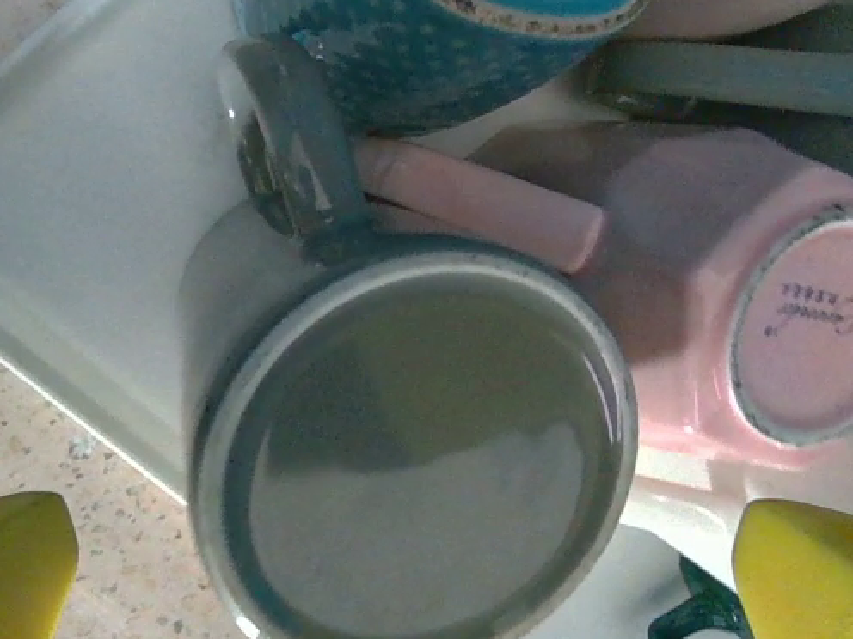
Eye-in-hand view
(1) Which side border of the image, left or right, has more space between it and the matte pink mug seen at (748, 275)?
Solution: Left.
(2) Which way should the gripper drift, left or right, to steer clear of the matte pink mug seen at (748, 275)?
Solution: Left.
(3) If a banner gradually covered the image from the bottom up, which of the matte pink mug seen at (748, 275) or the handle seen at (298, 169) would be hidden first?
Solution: The matte pink mug.
